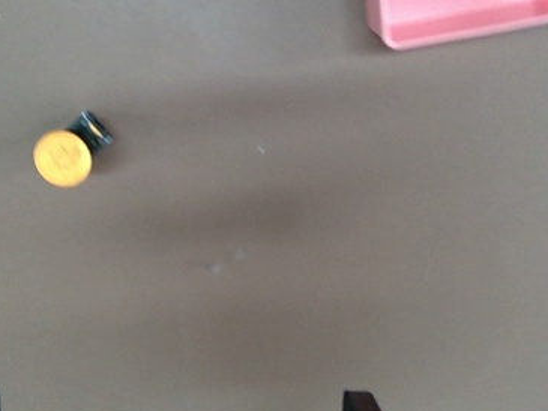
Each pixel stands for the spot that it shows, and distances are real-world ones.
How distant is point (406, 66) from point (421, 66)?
0.012 metres

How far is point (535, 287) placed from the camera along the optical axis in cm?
54.7

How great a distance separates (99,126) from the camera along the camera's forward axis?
17.54 inches

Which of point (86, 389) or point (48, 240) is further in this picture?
point (86, 389)

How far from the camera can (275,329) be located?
536mm

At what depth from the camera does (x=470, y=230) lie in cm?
52.2

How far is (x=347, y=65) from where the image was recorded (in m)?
0.466

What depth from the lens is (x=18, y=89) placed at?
0.444m

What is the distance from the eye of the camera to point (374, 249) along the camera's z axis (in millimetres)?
519

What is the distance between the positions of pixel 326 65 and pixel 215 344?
26.7 centimetres

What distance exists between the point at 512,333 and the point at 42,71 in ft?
1.559

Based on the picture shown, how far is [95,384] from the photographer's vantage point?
53.7 centimetres

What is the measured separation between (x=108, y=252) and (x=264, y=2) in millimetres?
246

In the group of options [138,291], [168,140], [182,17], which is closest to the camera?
[182,17]

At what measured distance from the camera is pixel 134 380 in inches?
21.22

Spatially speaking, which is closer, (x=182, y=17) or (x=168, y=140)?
(x=182, y=17)

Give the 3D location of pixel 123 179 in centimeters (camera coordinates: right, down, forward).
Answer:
(-12.6, -2.2, 47.7)

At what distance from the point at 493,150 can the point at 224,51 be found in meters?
0.238

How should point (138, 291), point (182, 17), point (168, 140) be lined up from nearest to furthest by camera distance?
point (182, 17) → point (168, 140) → point (138, 291)

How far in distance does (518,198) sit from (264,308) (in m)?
0.238

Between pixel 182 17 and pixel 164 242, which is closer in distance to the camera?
pixel 182 17

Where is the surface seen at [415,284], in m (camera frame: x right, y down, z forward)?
(0.124, 0.070, 0.534)

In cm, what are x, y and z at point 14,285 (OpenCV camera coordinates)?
(-23.1, 7.2, 49.7)
